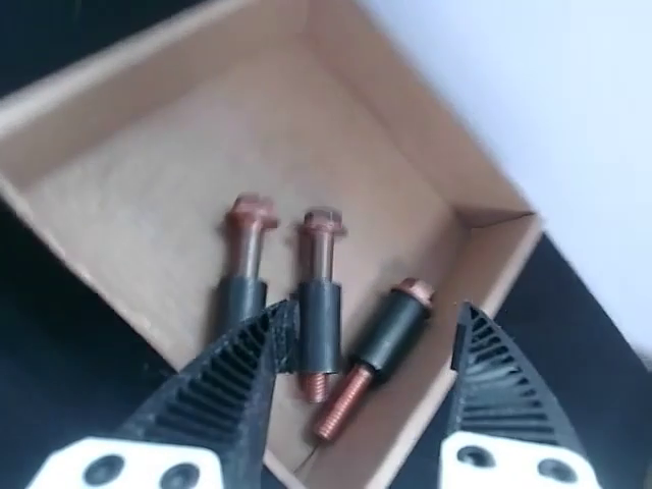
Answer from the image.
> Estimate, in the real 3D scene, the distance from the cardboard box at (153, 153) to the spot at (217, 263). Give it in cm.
approximately 6.0 cm
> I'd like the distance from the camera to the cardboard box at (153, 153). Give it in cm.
approximately 21.6 cm
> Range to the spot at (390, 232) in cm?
approximately 25.9 cm
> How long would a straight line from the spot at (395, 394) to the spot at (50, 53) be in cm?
approximately 21.5 cm
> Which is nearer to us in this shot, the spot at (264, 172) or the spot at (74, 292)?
the spot at (74, 292)
